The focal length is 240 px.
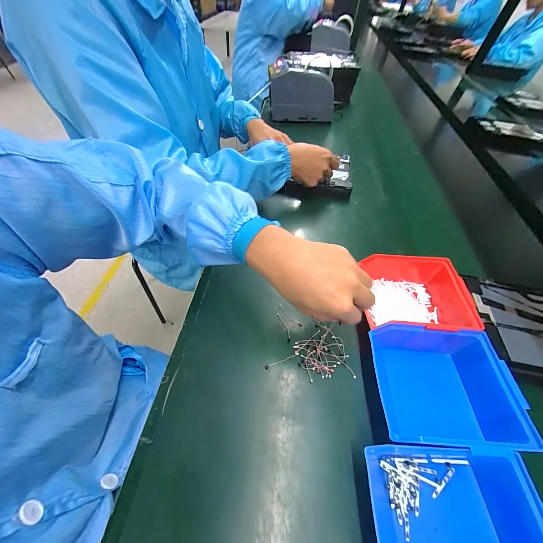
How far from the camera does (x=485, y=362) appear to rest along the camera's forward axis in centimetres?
28.3

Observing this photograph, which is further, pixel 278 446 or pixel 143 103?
pixel 143 103

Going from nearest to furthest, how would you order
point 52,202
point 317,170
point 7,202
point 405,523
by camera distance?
1. point 7,202
2. point 52,202
3. point 405,523
4. point 317,170

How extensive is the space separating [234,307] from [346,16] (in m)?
1.488

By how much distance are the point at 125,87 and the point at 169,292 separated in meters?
0.955

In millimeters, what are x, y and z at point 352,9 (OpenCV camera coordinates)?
(365, -1178, 1078)

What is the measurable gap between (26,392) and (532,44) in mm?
2300

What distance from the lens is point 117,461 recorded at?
31.2 cm

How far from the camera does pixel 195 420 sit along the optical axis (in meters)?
0.277

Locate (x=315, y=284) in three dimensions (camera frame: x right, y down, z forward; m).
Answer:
(0.043, 0.013, 0.234)

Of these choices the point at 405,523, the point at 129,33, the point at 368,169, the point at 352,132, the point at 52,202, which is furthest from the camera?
the point at 352,132

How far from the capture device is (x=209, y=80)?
1.981 ft

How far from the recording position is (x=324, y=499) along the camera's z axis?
0.788ft

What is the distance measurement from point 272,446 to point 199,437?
81 mm

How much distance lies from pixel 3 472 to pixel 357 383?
13.50 inches

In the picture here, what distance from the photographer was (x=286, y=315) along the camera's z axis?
36.5 centimetres

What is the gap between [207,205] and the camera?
255 mm

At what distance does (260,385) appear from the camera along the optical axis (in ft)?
0.997

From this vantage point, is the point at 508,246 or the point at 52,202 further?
the point at 508,246

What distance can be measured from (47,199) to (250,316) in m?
0.261

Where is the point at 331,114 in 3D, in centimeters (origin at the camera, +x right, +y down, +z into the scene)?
(18.8, -49.3, 75.3)

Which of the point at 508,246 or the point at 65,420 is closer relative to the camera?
the point at 65,420

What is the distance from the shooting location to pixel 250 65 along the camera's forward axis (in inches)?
55.42
